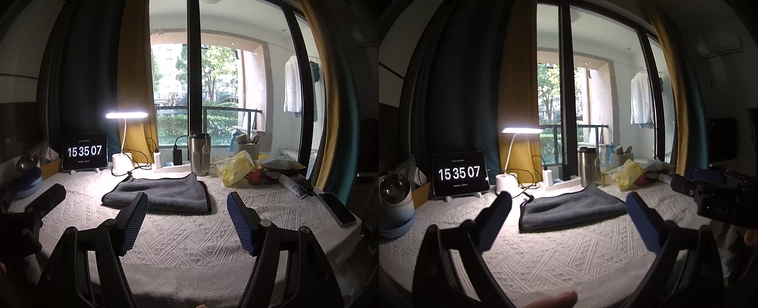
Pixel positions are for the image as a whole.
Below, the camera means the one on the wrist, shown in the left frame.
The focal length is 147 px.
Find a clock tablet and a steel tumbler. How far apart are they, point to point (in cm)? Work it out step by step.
Clock tablet: pixel (84, 151), depth ≈ 57.5 cm
Steel tumbler: pixel (199, 154), depth ≈ 54.1 cm
Gap across the image ≈ 53.6 cm
Depth gap = 57.5 − 54.1 = 3.4 cm
Distance = √(gap across the image² + depth gap²) = √(53.6² + 3.4²) = 53.7 cm
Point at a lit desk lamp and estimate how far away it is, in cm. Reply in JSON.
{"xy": [123, 161], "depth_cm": 59.4}
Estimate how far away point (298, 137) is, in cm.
193.4
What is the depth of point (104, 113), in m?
0.603
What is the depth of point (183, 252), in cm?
21.6
